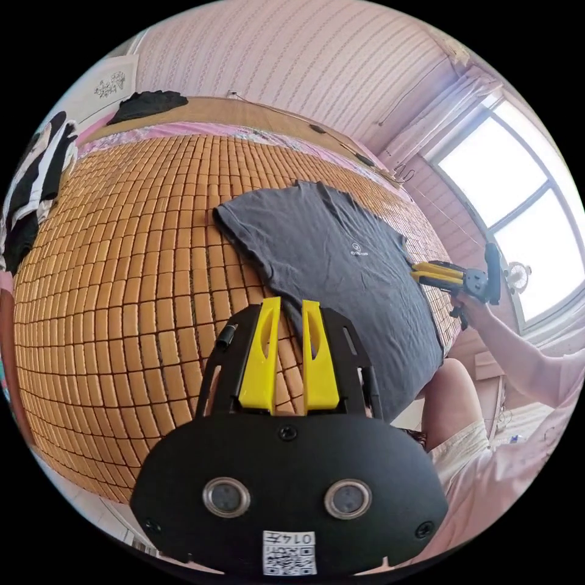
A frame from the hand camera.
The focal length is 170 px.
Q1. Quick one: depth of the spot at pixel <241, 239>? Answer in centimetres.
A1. 26.1 centimetres

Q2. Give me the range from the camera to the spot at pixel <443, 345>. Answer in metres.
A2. 0.426 metres

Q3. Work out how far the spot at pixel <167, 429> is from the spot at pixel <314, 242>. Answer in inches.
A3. 15.1 inches

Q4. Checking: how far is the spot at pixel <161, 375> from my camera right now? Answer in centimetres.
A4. 15.1 centimetres

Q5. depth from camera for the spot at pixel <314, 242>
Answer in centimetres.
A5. 33.6 centimetres

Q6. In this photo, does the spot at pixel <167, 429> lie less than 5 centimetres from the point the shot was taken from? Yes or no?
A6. no

